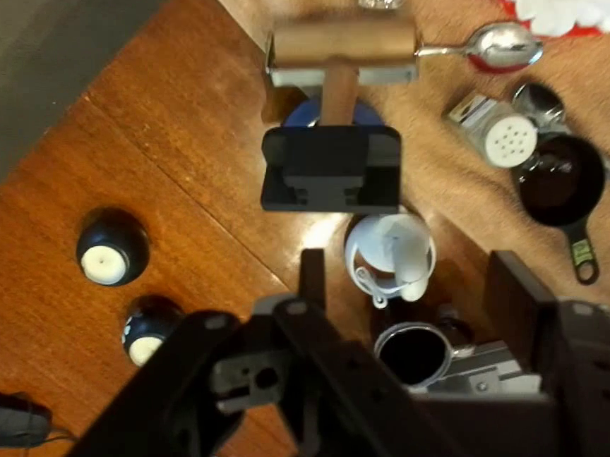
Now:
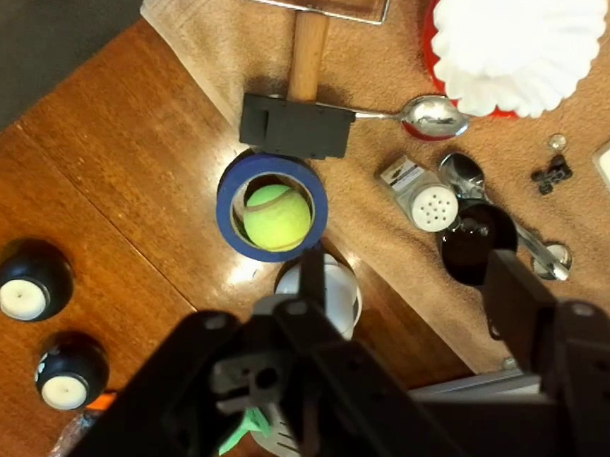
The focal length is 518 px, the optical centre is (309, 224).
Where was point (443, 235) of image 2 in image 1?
[520, 176]
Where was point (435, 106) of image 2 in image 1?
[505, 33]
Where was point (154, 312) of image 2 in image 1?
[228, 273]
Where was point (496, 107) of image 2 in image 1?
[575, 24]
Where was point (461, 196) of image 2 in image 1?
[539, 130]
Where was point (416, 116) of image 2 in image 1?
[483, 45]
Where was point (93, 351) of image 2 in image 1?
[173, 313]
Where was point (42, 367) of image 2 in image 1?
[127, 329]
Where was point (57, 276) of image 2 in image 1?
[134, 242]
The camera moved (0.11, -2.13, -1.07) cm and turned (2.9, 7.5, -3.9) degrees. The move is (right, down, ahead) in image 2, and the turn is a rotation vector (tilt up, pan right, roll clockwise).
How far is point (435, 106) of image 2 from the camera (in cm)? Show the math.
Match in image 1: (505, 33)
Lens distortion: small
Corrected for the turn = (505, 33) rotated by (-2.9, -7.5, 3.9) degrees = (439, 80)
Disparity in y = 80 - 106 = -26 px
Pixels from centre = 80 - 224 = -144 px
Depth = (focal length × move down - pixels from centre × move ahead) / disparity = (518 × (-2.13) - (-144) × (-1.07)) / (-26) = (-1103.34 - 154.08) / (-26) = -1257.42 / (-26) = 48.4 cm
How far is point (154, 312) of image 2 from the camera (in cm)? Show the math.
Match in image 1: (228, 273)
Lens distortion: small
Corrected for the turn = (228, 273) rotated by (-2.9, -7.5, 3.9) degrees = (152, 293)
Disparity in y = 293 - 312 = -19 px
Pixels from centre = 293 - 224 = 69 px
Depth = (focal length × move down - pixels from centre × move ahead) / disparity = (518 × (-2.13) - 69 × (-1.07)) / (-19) = (-1103.34 - (-73.83)) / (-19) = -1029.51 / (-19) = 54.2 cm
